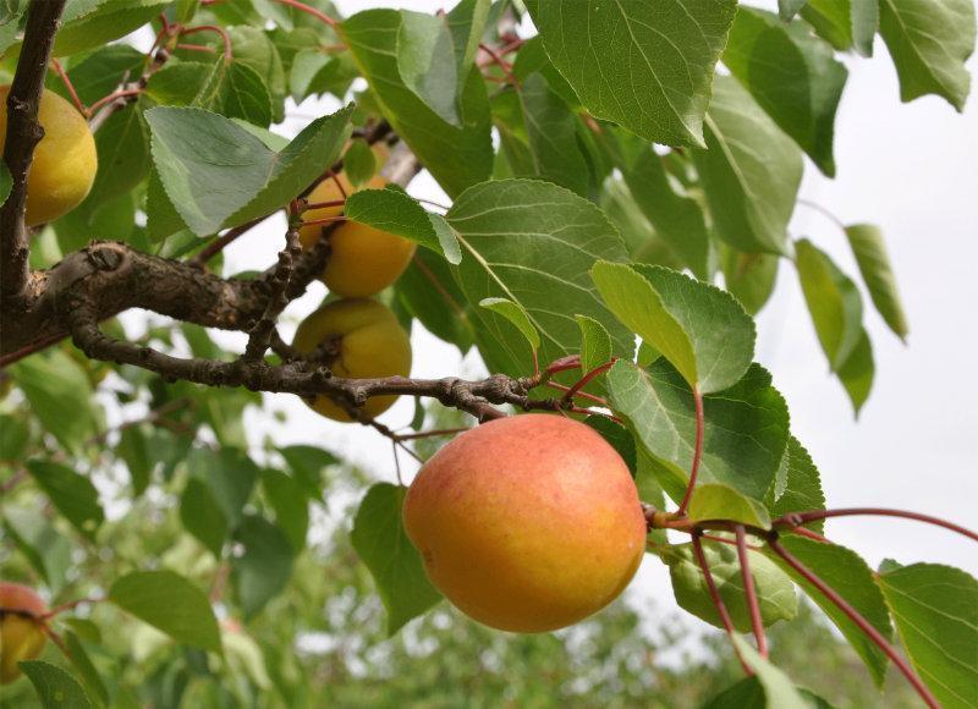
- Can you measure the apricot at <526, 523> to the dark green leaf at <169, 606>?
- 27.2 cm.
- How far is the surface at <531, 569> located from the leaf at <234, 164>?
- 12.0 cm.
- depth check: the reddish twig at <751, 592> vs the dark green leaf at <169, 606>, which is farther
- The dark green leaf.
